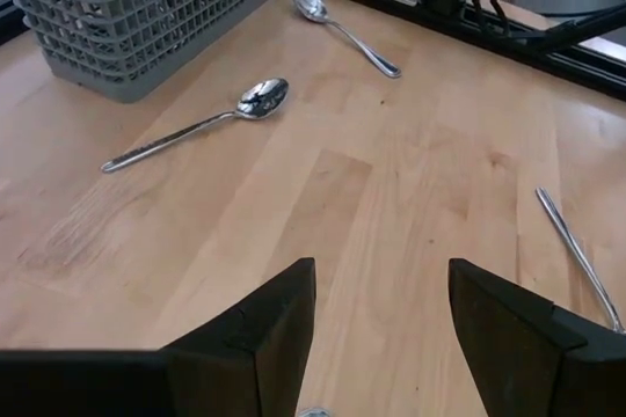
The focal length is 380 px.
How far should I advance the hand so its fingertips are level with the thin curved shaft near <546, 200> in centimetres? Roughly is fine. 25
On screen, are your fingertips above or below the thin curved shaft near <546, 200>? below
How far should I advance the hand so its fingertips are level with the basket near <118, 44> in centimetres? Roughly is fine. 21
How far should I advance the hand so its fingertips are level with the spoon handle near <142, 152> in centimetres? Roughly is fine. 20
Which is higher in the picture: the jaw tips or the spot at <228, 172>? the spot at <228, 172>
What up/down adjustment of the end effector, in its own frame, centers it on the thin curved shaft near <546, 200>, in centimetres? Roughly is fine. 6 down
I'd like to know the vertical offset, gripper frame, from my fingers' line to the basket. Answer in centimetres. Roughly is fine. 8 up
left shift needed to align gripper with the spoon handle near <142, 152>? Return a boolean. true
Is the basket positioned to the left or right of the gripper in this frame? left
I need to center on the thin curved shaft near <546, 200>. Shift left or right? right
